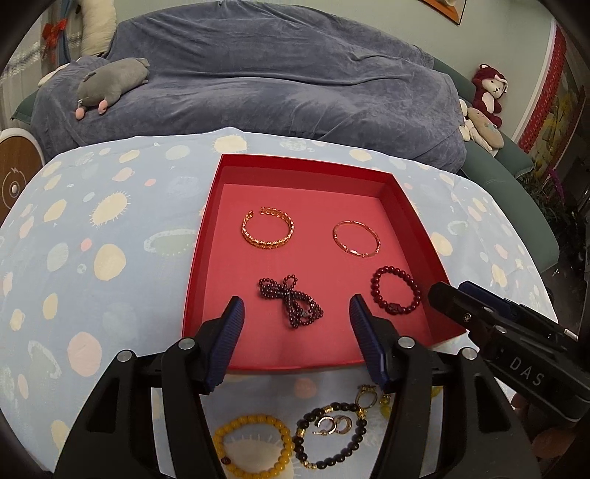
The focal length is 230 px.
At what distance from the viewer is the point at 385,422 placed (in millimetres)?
143

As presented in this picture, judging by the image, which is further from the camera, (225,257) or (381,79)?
(381,79)

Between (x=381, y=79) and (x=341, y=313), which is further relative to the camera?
(x=381, y=79)

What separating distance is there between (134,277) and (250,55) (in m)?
1.172

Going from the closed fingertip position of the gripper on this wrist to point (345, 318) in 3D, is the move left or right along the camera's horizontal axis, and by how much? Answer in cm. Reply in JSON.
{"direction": "right", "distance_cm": 4.8}

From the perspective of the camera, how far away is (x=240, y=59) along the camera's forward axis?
850 millimetres

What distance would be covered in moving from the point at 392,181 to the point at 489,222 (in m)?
0.351

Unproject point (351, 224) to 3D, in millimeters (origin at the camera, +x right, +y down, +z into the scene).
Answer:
(73, -19, 290)

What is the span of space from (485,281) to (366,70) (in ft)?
4.082

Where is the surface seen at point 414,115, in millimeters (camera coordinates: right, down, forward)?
(610, -639, 923)

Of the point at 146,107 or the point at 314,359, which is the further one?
the point at 146,107

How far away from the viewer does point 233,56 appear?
0.836m

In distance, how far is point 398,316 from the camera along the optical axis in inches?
8.47

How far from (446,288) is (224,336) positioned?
0.133m

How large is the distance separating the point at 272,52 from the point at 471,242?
117.9cm

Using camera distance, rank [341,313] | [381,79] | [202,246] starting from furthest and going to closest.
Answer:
[381,79] > [341,313] > [202,246]

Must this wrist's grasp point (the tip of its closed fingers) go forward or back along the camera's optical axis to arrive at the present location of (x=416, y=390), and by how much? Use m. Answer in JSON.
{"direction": "back", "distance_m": 0.080}

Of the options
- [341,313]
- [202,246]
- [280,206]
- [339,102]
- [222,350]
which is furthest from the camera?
[339,102]

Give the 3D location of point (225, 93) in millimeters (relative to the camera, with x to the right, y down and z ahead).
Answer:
(-267, -556, 703)

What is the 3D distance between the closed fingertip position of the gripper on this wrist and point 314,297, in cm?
9.0

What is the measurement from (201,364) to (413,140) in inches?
43.80

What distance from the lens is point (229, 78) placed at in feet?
2.789

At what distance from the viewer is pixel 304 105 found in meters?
0.752

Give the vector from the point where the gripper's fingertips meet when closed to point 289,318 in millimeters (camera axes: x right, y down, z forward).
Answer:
(-5, 35, 61)

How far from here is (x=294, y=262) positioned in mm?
238

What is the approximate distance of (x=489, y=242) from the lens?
348mm

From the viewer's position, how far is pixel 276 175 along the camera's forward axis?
0.294 meters
